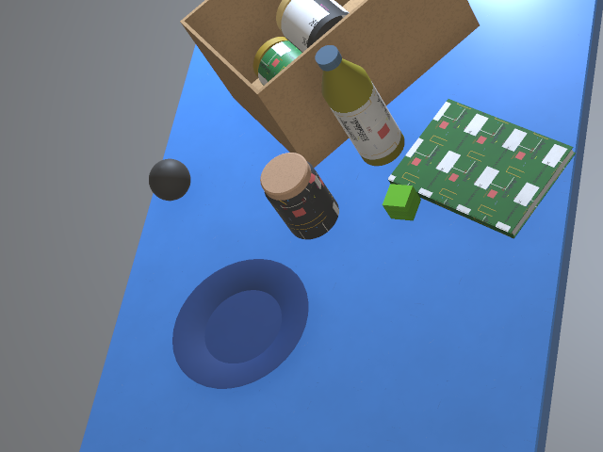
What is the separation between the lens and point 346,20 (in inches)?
83.19

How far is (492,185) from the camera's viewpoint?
2.077 m

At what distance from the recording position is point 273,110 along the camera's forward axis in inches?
83.88

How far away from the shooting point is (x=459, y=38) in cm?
224.3

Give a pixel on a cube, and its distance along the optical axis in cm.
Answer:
(401,201), 209.6 cm

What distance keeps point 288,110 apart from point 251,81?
0.222 metres

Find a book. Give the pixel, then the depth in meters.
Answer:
[482, 167], 2.099 meters

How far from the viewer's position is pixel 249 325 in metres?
2.120

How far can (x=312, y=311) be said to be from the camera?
6.882 ft

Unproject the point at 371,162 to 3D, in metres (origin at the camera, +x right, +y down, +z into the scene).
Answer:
(0.091, -0.082, 2.183)

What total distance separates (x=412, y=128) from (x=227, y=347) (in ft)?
1.229

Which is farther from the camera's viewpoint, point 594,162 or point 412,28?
point 594,162

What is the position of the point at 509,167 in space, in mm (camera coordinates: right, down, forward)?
(256, -73, 2083)

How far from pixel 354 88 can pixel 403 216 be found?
17.3 cm

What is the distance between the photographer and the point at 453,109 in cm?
217.0

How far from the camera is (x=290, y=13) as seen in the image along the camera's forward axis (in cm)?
223.5

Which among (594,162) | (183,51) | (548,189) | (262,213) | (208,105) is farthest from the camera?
(183,51)

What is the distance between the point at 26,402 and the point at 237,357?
1.275 metres

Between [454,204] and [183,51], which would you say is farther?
[183,51]
